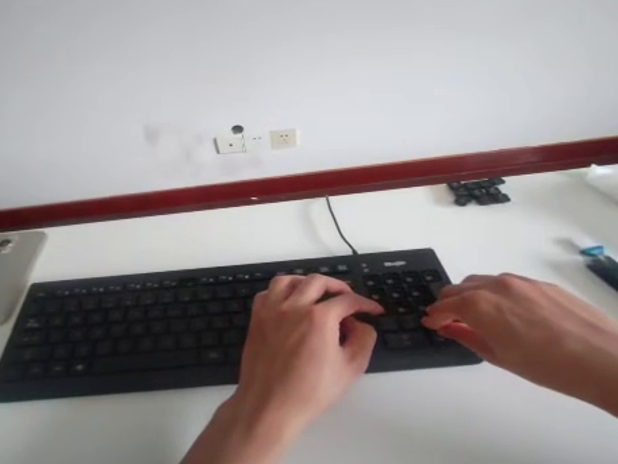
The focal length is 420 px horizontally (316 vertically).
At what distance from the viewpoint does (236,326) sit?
385 millimetres

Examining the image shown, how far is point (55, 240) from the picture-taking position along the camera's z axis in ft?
1.627

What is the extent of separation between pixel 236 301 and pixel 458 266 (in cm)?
22.7

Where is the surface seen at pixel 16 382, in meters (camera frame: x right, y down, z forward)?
(-0.256, 0.174, 0.351)

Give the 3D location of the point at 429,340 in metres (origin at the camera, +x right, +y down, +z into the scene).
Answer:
(0.100, 0.120, 0.380)

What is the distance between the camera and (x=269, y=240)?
19.01 inches

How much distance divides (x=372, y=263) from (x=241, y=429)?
23.3cm

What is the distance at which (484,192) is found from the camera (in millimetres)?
539

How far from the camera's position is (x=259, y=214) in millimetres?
524

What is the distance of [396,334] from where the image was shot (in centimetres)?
38.2

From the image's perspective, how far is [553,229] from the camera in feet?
1.604

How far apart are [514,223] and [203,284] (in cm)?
35.2

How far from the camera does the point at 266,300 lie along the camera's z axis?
1.157 feet

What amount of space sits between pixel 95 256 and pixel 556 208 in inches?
21.05

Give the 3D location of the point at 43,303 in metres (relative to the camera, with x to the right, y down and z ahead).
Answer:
(-0.271, 0.097, 0.406)

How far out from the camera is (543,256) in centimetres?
46.0
